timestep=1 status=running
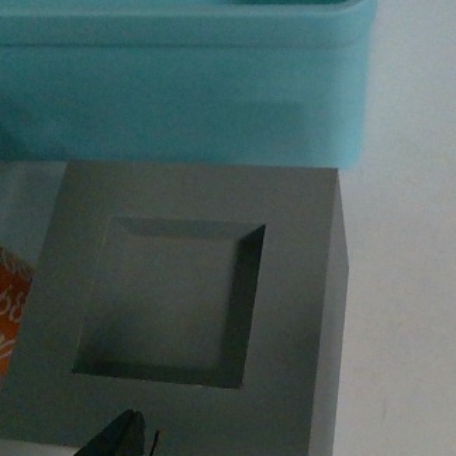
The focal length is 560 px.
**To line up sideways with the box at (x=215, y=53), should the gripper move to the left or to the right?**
left

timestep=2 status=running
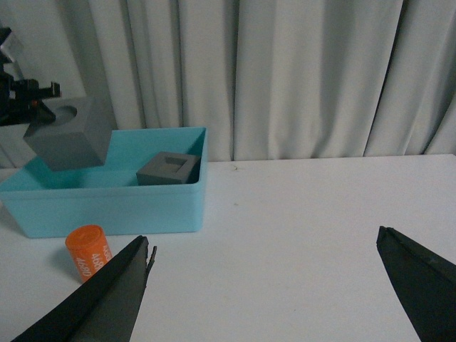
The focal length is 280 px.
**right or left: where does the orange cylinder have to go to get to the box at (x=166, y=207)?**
right

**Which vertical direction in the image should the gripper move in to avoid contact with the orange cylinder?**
up

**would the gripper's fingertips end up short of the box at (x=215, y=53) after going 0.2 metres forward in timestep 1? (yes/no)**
no

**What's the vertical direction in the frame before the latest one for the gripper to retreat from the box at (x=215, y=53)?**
down

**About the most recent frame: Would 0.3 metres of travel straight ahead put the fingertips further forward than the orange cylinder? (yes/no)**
yes

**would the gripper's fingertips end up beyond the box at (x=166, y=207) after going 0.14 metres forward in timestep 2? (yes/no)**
no

